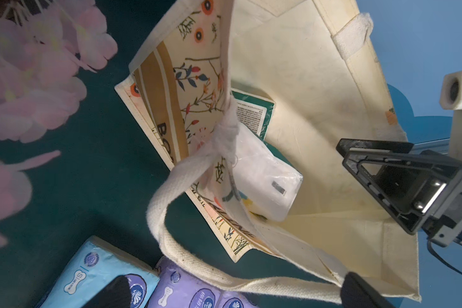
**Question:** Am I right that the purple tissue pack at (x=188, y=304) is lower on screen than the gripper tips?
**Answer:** yes

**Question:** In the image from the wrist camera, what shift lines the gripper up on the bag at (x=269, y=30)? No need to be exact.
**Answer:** right by 4 cm and up by 9 cm

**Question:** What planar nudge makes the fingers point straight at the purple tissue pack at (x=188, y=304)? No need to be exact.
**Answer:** left by 7 cm and down by 23 cm

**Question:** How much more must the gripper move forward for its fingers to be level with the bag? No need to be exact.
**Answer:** 21 cm

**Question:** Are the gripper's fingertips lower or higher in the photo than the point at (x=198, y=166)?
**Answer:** lower

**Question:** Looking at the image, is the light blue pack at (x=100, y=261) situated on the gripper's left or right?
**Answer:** left

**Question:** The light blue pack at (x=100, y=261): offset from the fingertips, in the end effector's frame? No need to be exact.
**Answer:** left by 16 cm, down by 13 cm and forward by 10 cm

